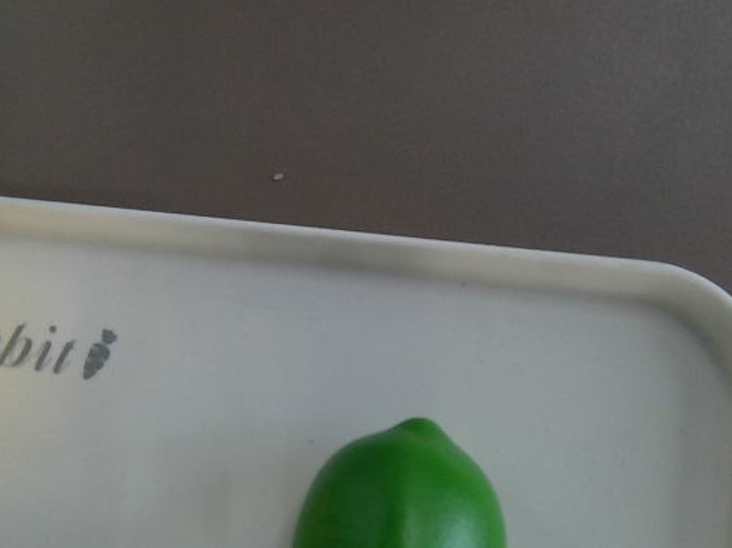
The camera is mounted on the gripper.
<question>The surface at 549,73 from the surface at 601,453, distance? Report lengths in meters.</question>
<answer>That's roughly 0.116 m.</answer>
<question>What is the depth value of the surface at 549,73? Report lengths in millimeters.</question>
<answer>That's 219 mm.</answer>
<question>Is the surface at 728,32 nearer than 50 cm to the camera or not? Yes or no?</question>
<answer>Yes.</answer>
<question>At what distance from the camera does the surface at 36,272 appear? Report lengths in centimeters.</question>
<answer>Looks like 22.7 cm.</answer>
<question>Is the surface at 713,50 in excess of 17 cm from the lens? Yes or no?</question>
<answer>Yes.</answer>
